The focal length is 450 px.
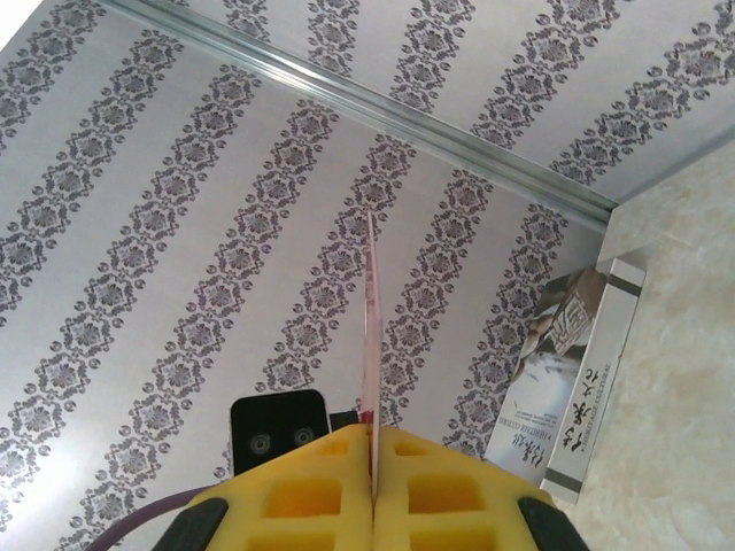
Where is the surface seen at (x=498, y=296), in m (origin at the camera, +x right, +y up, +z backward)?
(0.199, -0.025, -0.685)

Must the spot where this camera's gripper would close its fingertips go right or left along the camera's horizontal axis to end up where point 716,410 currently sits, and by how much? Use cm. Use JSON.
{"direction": "right", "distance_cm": 27.2}

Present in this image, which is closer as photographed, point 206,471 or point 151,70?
point 206,471

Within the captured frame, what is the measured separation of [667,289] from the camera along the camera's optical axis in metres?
0.466

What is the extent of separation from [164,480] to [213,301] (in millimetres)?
240

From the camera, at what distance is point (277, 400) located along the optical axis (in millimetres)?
197

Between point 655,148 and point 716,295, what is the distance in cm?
25.7

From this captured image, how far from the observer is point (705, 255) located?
0.435m

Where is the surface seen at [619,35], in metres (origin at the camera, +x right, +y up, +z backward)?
(0.258, 0.252, -0.458)

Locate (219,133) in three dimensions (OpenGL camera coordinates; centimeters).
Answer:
(-22.7, 22.5, -69.0)

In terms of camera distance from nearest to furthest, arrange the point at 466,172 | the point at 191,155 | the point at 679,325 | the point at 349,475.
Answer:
the point at 349,475, the point at 679,325, the point at 191,155, the point at 466,172

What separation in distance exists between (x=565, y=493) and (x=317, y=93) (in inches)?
25.26

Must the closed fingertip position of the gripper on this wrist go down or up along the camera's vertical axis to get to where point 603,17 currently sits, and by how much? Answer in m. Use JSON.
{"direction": "up", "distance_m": 0.300}

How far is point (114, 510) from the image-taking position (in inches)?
22.18

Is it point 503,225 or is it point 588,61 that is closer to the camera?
point 588,61

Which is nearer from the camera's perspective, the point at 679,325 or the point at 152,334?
the point at 679,325

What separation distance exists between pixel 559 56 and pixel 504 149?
0.196 m

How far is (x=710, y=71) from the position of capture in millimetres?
453

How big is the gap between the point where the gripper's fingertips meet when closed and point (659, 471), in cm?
39.6

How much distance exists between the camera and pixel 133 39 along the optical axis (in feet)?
2.314

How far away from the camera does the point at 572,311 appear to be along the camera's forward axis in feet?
1.837

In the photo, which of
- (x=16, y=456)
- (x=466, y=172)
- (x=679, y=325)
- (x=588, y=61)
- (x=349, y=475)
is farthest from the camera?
(x=466, y=172)

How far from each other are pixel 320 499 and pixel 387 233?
24.58 inches

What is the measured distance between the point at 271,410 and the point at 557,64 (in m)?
0.520

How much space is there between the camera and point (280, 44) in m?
0.690

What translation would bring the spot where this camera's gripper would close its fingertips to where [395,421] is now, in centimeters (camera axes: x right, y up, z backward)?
(3.8, -16.2, -53.5)

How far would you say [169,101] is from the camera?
2.265 feet
